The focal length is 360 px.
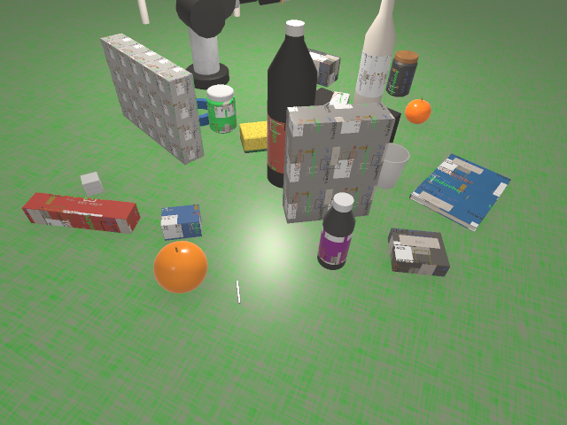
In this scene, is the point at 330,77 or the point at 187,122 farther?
the point at 330,77

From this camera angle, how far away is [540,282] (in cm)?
61.5

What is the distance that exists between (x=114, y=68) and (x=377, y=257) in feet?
2.357

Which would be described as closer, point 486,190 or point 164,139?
point 486,190

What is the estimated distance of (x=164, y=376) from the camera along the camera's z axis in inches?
19.00

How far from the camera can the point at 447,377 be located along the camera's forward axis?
1.625 feet

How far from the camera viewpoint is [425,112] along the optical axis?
0.931m

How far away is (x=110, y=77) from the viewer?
1105mm

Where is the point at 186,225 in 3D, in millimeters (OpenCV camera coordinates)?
(-169, 22, 633)

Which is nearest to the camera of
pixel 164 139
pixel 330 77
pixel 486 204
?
pixel 486 204

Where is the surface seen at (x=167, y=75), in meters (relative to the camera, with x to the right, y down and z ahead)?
(-0.220, -0.261, 0.691)

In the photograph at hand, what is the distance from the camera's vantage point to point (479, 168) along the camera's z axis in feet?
2.691

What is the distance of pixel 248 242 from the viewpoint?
0.656 m

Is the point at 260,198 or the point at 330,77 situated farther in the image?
the point at 330,77

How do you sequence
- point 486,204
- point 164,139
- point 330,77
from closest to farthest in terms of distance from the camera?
point 486,204 → point 164,139 → point 330,77

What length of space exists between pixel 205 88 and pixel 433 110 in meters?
0.662

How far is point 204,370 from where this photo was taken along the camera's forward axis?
0.490 metres

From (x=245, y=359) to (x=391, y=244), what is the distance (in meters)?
0.318

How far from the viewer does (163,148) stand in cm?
85.2

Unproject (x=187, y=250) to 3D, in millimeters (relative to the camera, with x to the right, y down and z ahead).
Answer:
(-144, 56, 544)

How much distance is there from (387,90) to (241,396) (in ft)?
3.076

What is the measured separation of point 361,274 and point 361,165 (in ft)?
0.613

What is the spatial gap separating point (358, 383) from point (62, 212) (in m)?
0.561
